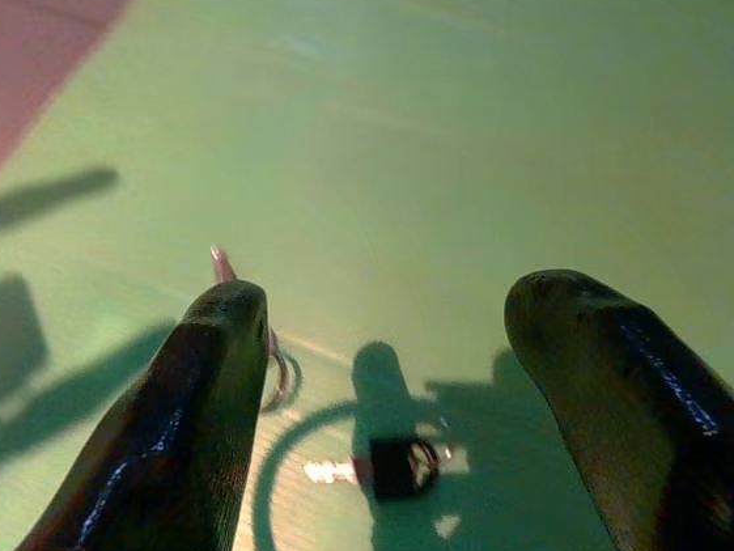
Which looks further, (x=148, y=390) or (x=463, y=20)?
(x=463, y=20)

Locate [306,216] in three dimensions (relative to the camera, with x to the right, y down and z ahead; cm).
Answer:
(-2.3, -2.2, 20.1)

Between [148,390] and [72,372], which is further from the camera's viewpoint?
[72,372]

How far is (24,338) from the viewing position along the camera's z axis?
0.188m

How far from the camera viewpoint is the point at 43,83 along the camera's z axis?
9.29 inches

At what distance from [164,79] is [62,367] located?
0.416 feet

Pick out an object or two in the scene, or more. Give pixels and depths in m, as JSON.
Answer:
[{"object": "black-headed key", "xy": [397, 465], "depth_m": 0.172}]

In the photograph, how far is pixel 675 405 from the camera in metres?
0.064

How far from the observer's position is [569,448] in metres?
0.089

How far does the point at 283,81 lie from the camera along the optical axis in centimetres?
22.8

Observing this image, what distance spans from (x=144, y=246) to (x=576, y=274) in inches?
6.26

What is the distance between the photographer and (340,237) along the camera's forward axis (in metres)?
0.197

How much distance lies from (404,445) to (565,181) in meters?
0.119

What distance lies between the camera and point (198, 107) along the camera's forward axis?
22.2cm

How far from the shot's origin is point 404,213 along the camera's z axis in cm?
20.2

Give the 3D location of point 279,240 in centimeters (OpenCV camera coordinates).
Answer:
(-3.3, -1.3, 19.7)

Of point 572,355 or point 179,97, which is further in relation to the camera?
point 179,97

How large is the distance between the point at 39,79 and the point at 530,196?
224 millimetres
